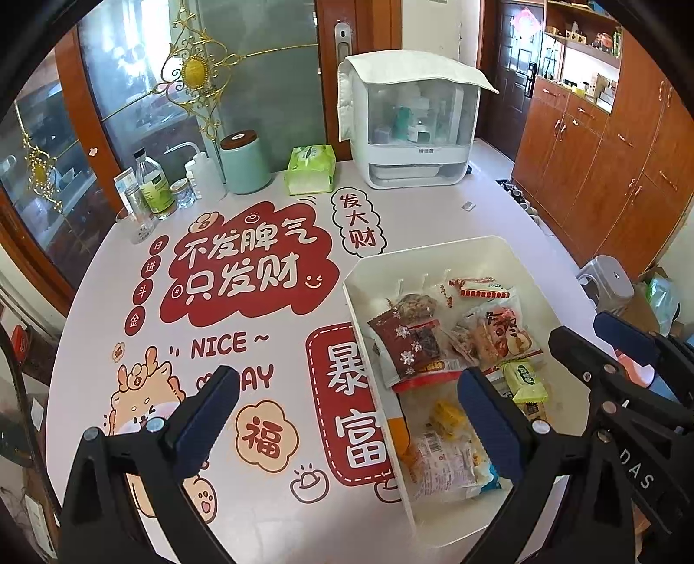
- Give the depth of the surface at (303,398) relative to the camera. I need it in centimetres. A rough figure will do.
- 30 centimetres.
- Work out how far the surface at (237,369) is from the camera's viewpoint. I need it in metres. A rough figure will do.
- 0.32 metres.
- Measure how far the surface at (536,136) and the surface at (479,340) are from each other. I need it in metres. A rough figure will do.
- 2.00 metres.
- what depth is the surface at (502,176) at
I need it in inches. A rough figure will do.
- 75 inches.
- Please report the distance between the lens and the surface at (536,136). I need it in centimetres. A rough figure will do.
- 131 centimetres.
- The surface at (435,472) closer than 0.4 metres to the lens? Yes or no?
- Yes.
